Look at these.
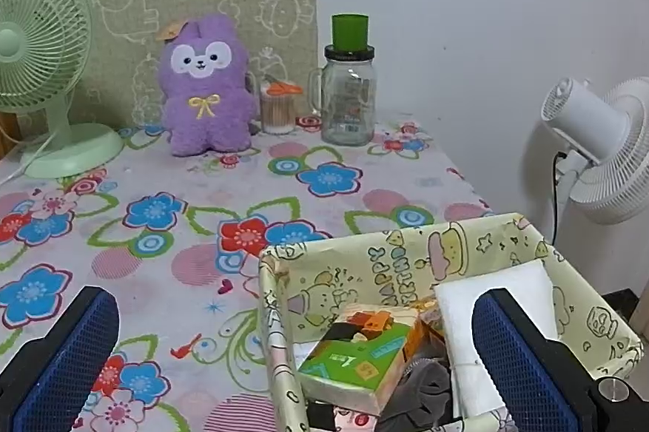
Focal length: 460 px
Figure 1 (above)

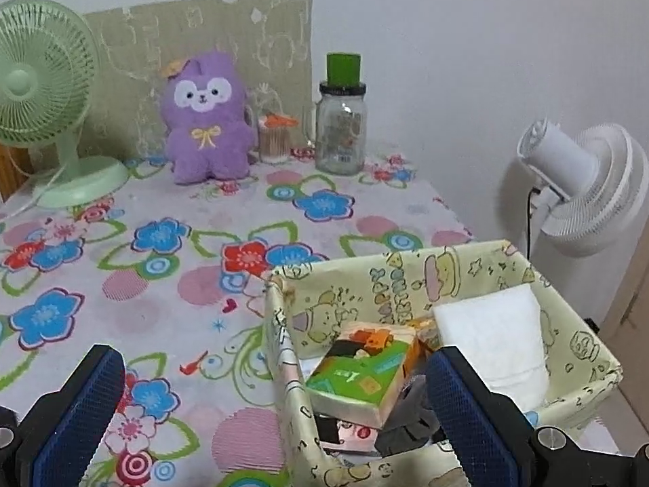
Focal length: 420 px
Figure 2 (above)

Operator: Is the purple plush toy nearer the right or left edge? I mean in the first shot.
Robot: Left.
